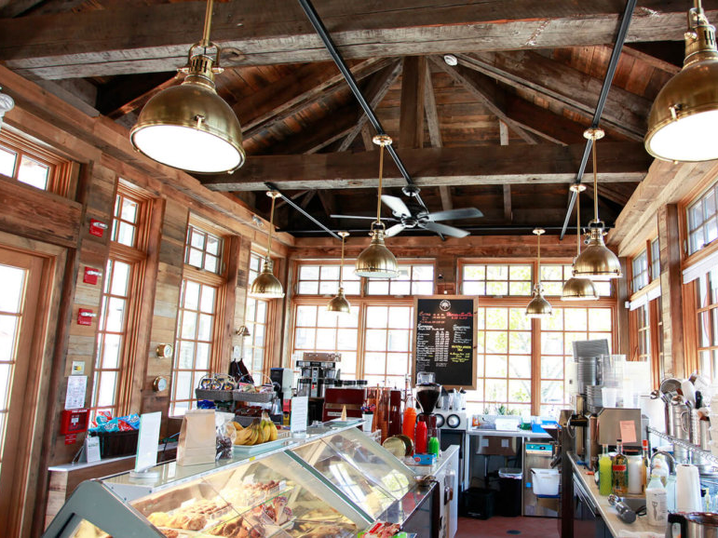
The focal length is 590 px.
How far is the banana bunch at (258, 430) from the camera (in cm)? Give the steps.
Endpoints: (235, 427), (276, 427)
Actual size ≈ 20.4 cm
Size in the image = 276 - 235 = 41 px
Distance from the camera = focal length * actual size / size in the image = 590 * 20.4 / 41 = 293.6 cm
